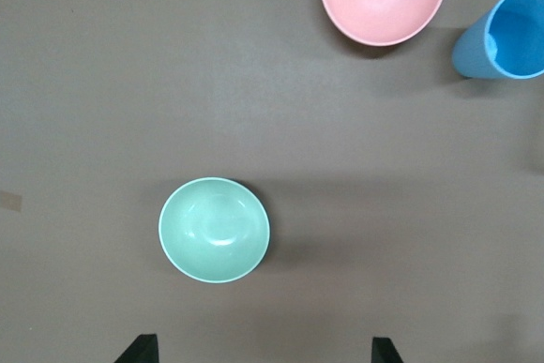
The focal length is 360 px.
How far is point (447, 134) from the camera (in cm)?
46.8
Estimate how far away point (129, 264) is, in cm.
51.1
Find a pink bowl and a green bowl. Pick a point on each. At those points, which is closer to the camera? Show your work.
Pink bowl: pixel (374, 14), depth ~ 42.2 cm
Green bowl: pixel (213, 222), depth ~ 49.0 cm
Comparison: 42.2 < 49.0
Closer to the camera: pink bowl
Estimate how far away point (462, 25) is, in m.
0.438
